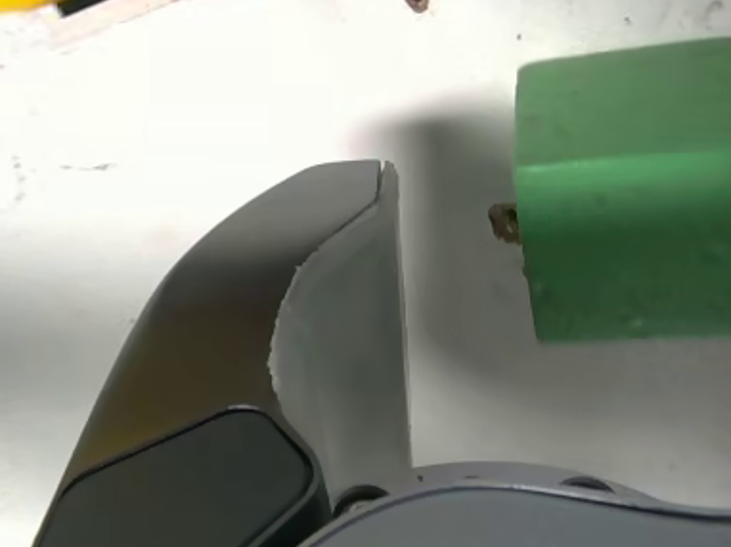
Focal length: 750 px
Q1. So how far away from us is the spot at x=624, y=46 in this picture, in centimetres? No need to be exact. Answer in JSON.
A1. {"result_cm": 14}

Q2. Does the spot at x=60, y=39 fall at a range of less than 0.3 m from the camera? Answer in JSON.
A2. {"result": true}

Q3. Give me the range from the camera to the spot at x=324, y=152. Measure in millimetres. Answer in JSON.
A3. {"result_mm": 170}

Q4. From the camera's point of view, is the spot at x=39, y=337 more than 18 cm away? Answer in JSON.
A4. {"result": true}

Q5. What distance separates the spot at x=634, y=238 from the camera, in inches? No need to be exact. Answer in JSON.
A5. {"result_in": 4}

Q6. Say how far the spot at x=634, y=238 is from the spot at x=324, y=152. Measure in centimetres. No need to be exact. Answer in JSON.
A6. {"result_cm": 8}

